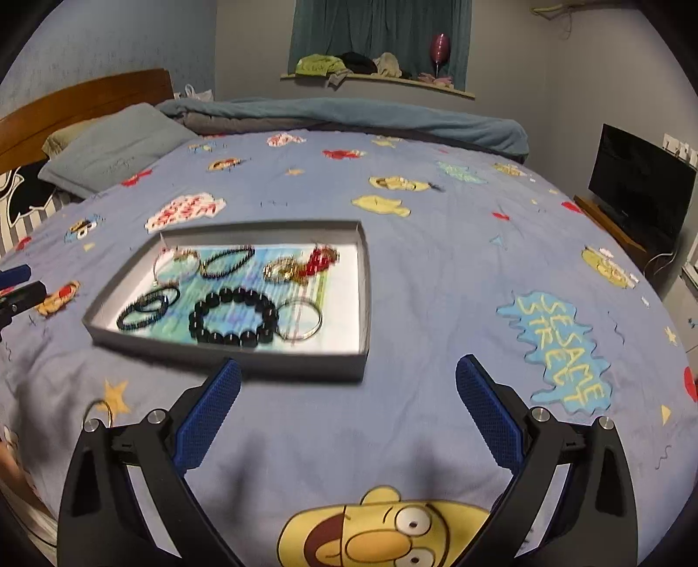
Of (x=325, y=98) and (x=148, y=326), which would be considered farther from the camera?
(x=325, y=98)

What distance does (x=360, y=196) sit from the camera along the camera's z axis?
0.46m

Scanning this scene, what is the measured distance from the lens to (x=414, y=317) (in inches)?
9.43

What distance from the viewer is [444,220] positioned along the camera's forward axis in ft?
1.31

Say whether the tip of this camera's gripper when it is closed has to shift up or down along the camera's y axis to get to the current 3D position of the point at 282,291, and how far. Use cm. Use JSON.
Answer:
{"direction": "up", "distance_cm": 3.1}

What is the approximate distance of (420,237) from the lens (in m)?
0.35

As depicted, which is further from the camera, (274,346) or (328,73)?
(328,73)

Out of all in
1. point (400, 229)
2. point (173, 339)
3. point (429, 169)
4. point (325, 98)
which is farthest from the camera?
point (325, 98)

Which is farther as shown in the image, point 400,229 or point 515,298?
point 400,229

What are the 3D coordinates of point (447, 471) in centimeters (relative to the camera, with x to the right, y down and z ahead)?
(6.4, 11.7, 13.0)

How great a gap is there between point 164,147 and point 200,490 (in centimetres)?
116.4

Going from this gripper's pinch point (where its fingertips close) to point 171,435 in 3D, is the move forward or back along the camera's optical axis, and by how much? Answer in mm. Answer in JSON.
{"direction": "back", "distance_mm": 71}

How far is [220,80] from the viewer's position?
170.5 cm

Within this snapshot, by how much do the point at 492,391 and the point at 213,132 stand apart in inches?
54.02

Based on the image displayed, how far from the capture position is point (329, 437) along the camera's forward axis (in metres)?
0.15

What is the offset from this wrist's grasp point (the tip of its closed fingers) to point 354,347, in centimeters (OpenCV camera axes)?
(0.6, 1.3, 8.3)

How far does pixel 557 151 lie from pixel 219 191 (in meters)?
2.26

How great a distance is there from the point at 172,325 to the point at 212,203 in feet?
1.00

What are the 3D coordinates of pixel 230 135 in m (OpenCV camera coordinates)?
(-0.509, -0.669, 0.979)

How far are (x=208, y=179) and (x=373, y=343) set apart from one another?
58.6cm

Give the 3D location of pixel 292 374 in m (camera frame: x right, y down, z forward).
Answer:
(-0.039, 0.064, 0.185)

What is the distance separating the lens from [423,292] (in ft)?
0.87

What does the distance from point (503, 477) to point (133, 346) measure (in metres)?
0.31

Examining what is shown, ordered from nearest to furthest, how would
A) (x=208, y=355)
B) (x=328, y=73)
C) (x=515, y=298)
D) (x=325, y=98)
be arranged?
1. (x=208, y=355)
2. (x=515, y=298)
3. (x=325, y=98)
4. (x=328, y=73)

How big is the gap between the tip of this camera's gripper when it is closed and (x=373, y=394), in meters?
0.07

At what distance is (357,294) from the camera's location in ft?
0.85

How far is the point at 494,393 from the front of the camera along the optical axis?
7.8 centimetres
